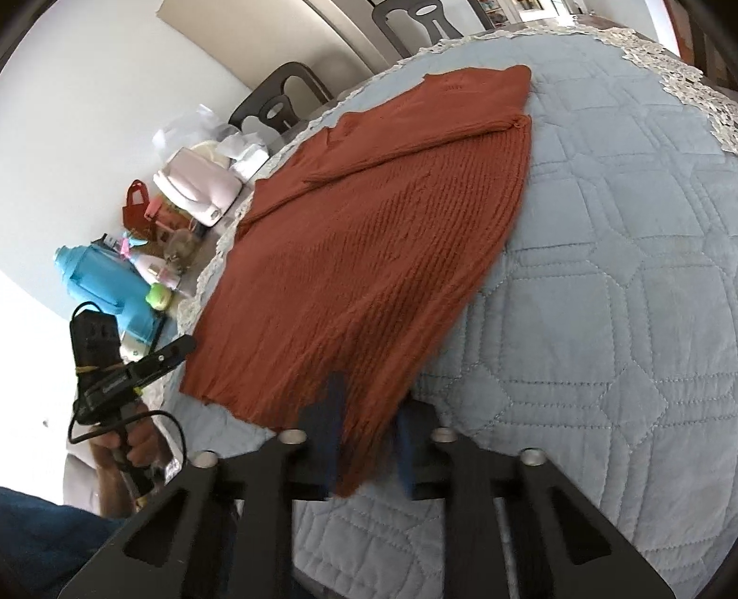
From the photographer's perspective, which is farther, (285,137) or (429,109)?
(285,137)

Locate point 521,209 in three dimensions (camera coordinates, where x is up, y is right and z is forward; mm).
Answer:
(45, 76, 127)

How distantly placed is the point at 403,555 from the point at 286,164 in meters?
0.457

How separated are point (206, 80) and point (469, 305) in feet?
4.696

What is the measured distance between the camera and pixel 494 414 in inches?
3.64

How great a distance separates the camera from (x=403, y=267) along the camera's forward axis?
0.450 ft

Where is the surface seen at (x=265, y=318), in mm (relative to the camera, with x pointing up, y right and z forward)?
(-14, -76, 204)

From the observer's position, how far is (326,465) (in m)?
0.071

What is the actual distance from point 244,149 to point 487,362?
0.758m

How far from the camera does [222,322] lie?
0.829 ft

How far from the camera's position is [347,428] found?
10.7 cm

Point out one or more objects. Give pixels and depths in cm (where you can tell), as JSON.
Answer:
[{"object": "sweater", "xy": [367, 236], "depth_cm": 17.3}, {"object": "blue flask", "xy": [107, 284]}]

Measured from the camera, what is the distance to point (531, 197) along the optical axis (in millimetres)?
126

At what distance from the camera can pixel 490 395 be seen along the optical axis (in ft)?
0.319

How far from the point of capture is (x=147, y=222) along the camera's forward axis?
0.694m

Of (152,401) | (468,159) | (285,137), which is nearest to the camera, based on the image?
(468,159)

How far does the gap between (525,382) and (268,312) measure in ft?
0.566

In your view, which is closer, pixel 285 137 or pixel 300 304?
pixel 300 304
